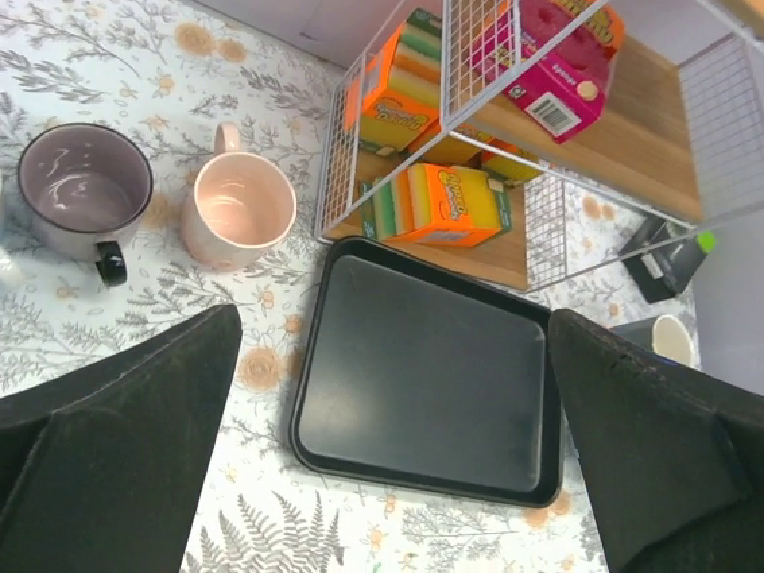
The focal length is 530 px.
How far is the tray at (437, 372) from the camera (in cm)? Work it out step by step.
Physical size ≈ 23.9 cm
Opposite edges: (416, 488), (463, 277)
Apparent size = √((463 - 416)² + (488 - 277)²) = 216 px
Distance from the camera = focal length × physical size / apparent size = 530 × 23.9 / 216 = 58.6 cm
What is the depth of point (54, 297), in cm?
43.1
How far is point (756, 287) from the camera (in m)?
0.861
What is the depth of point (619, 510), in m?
0.102
